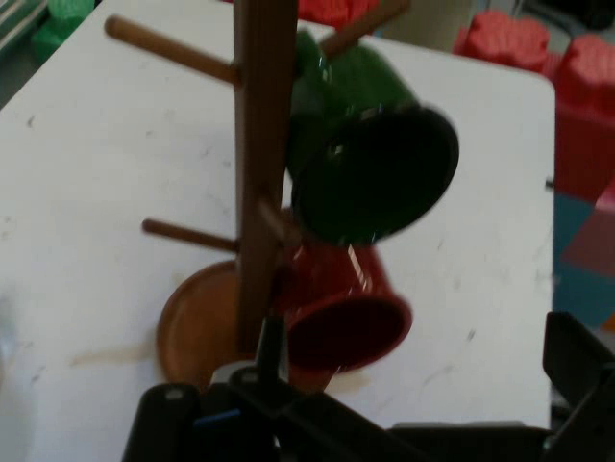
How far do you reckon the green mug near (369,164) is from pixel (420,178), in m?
My estimate is 0.030 metres.
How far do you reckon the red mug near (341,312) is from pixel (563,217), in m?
My estimate is 0.702 metres.
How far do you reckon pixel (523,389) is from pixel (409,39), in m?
My estimate is 1.374 metres.
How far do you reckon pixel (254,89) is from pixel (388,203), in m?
My estimate is 0.105 metres.
